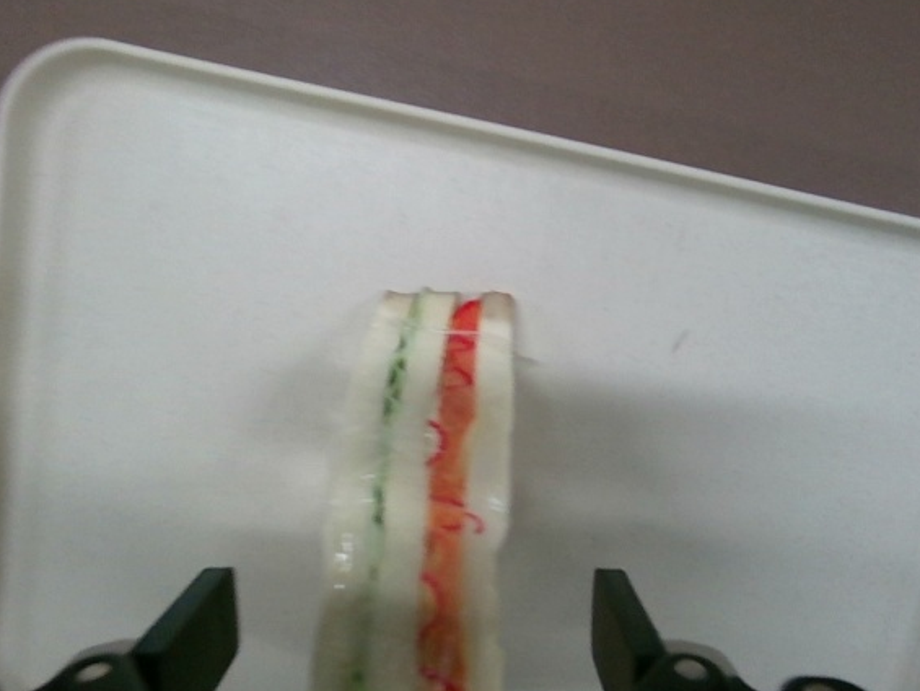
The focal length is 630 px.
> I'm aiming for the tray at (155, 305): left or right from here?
Relative to my fingers, the tray at (155, 305) is on my left.
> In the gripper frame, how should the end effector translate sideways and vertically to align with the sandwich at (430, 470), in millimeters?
Aligning the claw with the sandwich at (430, 470) in the end effector's frame takes 2 millimeters to the right and 24 millimeters up.
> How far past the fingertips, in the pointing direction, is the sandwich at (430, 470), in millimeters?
Projected onto the approach axis, the distance from the fingertips to the sandwich at (430, 470) comes to 17 millimeters.
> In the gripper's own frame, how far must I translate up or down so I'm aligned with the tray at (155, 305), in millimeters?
The TCP, moving up or down in gripper coordinates to center on the tray at (155, 305), needs to go 67 millimeters up.
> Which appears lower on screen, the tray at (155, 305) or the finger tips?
In the photo, the finger tips appear lower than the tray at (155, 305).
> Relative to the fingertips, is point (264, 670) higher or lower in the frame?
In the frame, point (264, 670) appears lower than the fingertips.
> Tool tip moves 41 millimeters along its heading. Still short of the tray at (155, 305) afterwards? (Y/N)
Y
